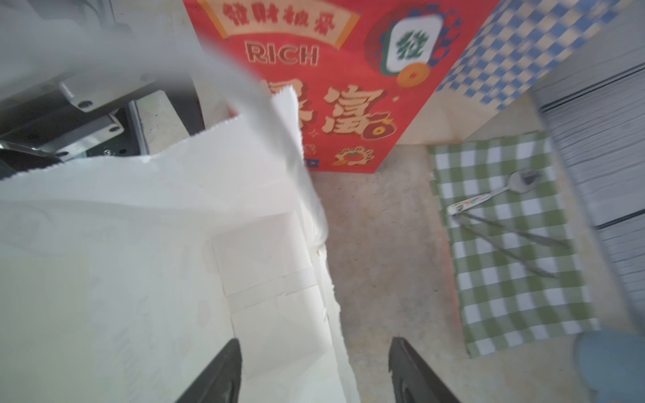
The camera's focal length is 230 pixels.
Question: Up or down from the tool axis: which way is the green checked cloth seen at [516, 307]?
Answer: Down.

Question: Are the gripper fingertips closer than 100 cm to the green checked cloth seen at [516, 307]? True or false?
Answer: True.

